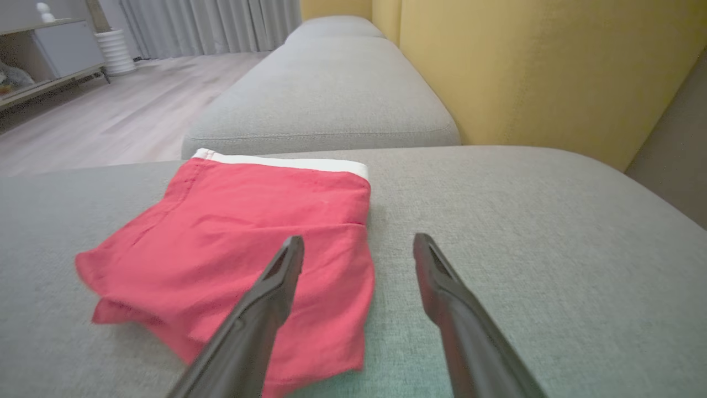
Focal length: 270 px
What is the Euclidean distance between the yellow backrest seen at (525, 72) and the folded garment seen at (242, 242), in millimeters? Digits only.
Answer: 499
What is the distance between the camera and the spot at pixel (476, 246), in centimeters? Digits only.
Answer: 20.8
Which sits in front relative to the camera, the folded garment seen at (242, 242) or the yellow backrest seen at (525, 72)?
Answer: folded garment
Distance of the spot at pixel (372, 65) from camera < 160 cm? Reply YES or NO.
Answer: YES
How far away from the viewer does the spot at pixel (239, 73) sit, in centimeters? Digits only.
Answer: 228.9
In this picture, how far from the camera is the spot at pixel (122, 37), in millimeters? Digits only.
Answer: 2397
